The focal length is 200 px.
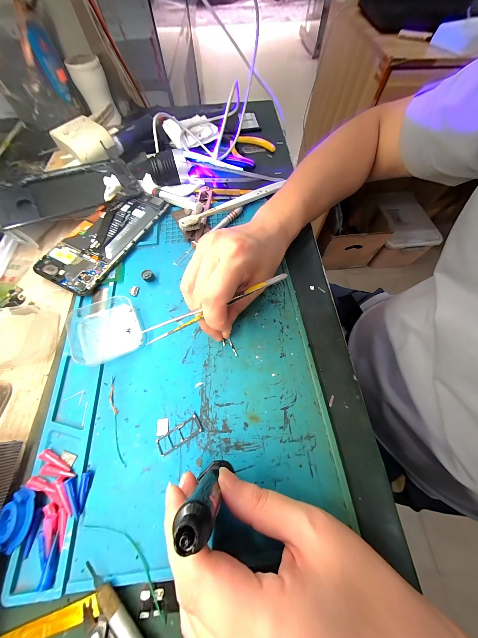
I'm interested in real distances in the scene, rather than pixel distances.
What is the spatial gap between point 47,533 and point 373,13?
1.27 m

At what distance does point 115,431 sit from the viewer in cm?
17.6

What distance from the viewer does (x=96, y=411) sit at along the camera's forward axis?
183 mm

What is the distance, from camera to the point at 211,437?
0.570ft

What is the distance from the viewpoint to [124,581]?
137mm

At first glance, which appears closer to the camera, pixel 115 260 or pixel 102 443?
pixel 102 443

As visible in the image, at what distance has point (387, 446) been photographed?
306 mm

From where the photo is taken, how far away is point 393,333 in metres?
0.29

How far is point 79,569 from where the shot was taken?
140 millimetres

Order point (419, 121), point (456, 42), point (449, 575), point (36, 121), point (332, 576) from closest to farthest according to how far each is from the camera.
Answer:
1. point (332, 576)
2. point (419, 121)
3. point (36, 121)
4. point (456, 42)
5. point (449, 575)

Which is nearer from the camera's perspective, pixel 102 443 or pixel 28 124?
pixel 102 443

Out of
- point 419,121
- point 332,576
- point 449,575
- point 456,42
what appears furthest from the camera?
point 449,575

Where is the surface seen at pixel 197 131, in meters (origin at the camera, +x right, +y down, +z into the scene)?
(-0.073, -0.331, 0.354)

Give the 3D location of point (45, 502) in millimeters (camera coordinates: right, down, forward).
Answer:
(-149, 141, 155)

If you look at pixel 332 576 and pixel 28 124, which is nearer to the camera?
pixel 332 576

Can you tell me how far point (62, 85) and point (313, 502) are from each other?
2.203 feet

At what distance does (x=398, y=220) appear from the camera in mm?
1040

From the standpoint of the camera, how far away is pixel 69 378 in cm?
19.5

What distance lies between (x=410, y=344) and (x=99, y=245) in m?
0.42

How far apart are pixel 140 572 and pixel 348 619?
13.7 cm

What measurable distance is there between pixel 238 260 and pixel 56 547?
24.5 cm

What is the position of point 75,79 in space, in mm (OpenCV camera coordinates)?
(-276, -404, 338)

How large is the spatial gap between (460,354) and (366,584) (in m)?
0.20
